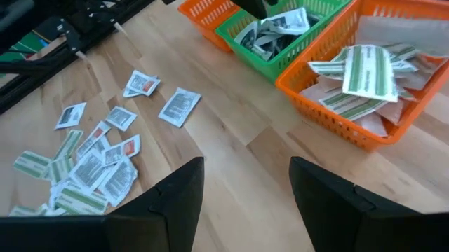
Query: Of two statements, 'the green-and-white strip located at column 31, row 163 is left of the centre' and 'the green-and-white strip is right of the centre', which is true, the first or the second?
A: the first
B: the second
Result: A
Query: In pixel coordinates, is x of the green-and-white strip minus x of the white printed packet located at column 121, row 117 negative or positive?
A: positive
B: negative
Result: B
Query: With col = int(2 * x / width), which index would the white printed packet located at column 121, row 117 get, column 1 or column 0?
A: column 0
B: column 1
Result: A
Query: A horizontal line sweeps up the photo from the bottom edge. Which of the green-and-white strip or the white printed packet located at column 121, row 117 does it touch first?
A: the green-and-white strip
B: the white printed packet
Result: A
